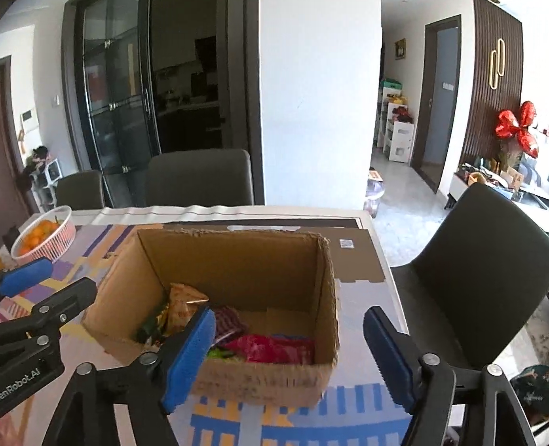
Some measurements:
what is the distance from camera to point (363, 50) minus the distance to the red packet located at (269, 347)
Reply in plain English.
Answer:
That's about 26.1 in.
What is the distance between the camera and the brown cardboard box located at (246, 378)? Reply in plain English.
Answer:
Somewhere near 6.2 in.
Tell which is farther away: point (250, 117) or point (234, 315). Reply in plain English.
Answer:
Point (250, 117) is further.
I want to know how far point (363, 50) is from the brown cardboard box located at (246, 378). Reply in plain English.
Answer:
Just about 52.8 in.
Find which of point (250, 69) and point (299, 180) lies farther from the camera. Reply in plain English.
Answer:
Point (299, 180) is more distant.
